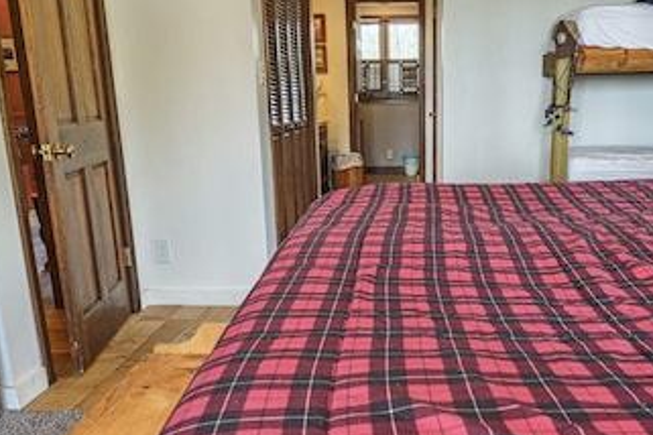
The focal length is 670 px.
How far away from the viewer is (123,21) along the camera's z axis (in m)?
3.48

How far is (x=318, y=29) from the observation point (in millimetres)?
7702

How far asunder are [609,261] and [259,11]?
8.72 feet

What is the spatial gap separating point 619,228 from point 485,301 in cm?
67

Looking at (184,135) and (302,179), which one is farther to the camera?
(302,179)

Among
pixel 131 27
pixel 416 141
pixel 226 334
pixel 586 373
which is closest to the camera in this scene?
pixel 586 373

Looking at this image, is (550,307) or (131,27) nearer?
(550,307)

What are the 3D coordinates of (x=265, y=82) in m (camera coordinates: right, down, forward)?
(-0.31, -0.71, 3.76)

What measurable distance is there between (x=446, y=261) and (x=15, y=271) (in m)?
1.77

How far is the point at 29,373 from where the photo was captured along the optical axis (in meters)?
2.58

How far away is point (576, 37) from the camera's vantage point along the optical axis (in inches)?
162

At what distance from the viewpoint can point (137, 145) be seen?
11.8ft

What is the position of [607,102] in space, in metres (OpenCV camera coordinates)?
(2.13, -0.87, 4.94)

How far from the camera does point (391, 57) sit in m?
9.71

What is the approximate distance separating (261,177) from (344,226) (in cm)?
185

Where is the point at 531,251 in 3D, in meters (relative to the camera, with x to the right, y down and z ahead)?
(0.47, 0.08, 1.47)

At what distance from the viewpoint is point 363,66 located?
9624 mm

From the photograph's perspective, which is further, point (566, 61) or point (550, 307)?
point (566, 61)

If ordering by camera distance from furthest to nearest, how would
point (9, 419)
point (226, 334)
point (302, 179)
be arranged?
point (302, 179), point (9, 419), point (226, 334)

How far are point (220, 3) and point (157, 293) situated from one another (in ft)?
4.98

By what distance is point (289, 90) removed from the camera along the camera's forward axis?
4.57 meters

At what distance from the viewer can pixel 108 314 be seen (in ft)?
10.5

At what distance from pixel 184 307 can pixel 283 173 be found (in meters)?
1.10
